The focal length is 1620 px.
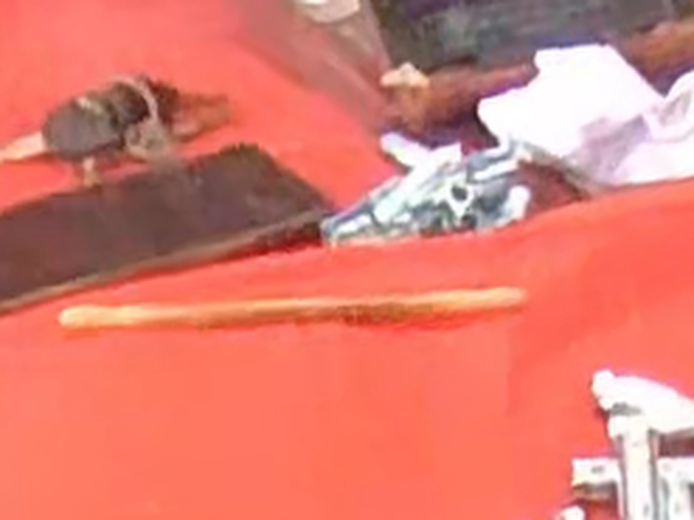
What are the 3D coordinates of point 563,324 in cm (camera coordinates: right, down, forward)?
(7.0, 2.1, 52.3)

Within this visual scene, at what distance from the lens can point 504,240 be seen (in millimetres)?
547

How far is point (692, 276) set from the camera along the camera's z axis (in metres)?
0.551

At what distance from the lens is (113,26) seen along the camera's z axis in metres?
0.815

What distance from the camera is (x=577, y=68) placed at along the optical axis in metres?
0.631

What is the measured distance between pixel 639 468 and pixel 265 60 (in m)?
0.410

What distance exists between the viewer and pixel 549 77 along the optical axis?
2.072ft

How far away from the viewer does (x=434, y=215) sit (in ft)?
1.911

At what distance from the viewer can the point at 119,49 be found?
0.820 m

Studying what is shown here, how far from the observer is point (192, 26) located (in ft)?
2.680

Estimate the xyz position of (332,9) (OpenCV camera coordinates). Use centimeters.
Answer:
(-0.7, -12.3, 79.5)

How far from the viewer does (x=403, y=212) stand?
23.23 inches

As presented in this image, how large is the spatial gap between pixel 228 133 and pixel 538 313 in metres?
0.217

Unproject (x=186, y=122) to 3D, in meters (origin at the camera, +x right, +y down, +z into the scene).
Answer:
(-0.068, -0.059, 0.698)

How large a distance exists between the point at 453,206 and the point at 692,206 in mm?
87
